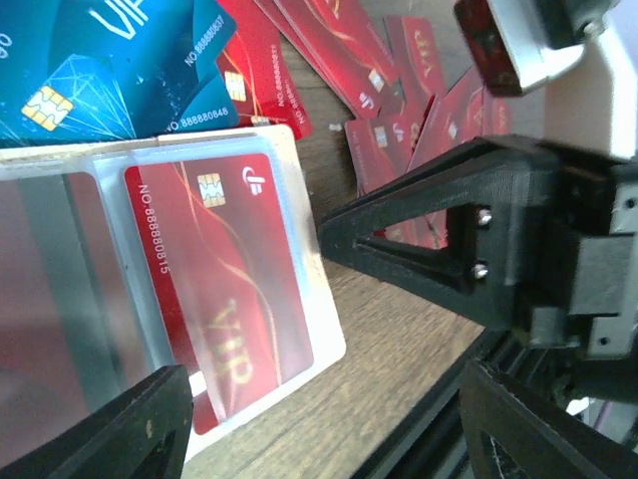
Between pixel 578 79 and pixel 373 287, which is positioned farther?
pixel 373 287

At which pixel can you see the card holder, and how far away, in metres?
(300, 250), 0.162 metres

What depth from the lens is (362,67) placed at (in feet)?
0.681

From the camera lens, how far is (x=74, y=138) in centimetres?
11.5

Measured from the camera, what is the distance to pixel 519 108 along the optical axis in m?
0.365

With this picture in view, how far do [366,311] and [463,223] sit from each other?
65mm

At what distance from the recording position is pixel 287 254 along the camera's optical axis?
0.156 m

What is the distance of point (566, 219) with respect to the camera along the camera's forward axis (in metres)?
0.128

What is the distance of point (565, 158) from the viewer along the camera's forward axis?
0.456 feet

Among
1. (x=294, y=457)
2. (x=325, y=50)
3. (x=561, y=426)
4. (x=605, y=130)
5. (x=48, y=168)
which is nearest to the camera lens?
(x=561, y=426)

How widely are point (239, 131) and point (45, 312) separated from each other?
0.279 feet

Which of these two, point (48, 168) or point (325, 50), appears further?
point (325, 50)

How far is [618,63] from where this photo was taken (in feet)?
0.396

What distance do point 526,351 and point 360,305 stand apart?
0.207 meters

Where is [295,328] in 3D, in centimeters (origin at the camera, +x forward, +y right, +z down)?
(15.6, -0.9, 3.5)

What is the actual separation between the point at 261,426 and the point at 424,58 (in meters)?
0.237

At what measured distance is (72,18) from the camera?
11.7 centimetres

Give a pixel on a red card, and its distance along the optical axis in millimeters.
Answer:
[225, 300], 135 millimeters

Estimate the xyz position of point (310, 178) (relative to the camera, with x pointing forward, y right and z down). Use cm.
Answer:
(18.0, -0.4, -2.8)
